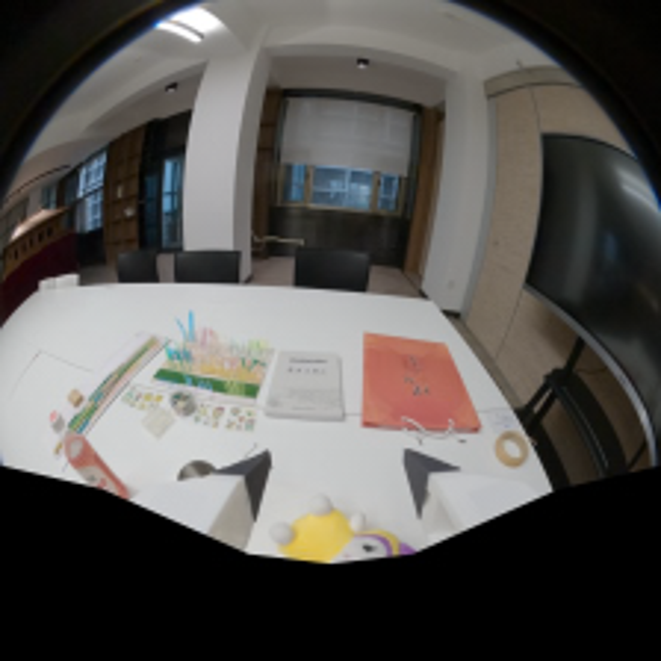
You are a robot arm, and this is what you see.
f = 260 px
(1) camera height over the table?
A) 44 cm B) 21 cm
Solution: A
